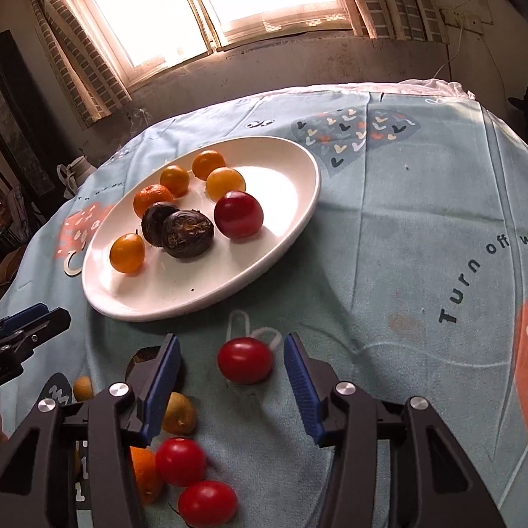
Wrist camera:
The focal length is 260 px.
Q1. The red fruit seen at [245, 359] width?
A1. 3.1 cm

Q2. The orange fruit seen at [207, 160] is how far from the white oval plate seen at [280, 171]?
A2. 8.9 cm

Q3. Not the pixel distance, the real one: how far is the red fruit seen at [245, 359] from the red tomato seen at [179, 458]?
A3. 6.7 cm

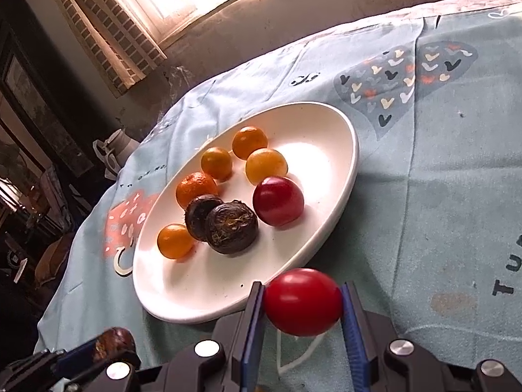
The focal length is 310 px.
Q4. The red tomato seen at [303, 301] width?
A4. 3.0 cm

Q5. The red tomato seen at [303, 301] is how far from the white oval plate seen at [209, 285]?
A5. 16.4 cm

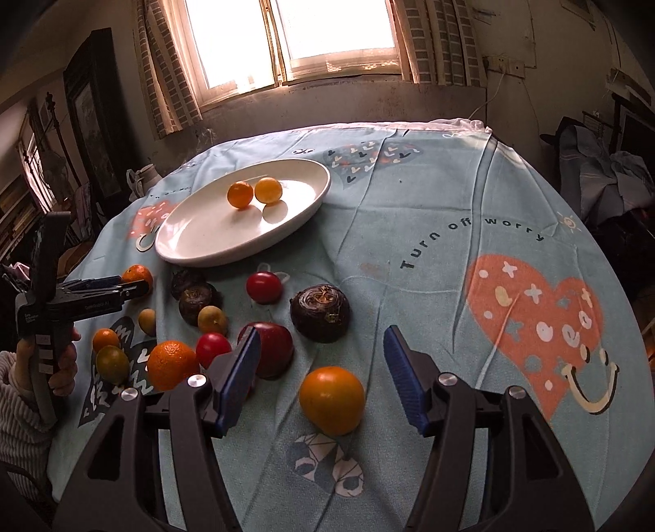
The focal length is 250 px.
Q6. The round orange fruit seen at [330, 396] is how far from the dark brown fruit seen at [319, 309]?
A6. 6.7 cm

